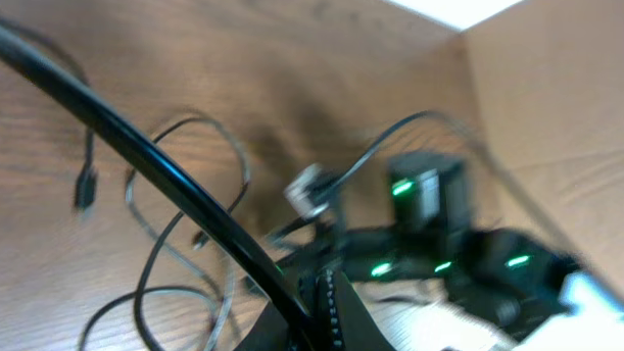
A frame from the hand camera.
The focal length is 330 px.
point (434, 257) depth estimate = 29 centimeters
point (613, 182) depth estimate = 71 centimeters
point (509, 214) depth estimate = 87 centimeters
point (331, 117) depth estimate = 55 centimeters
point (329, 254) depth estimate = 31 centimeters
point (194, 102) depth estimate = 41 centimeters
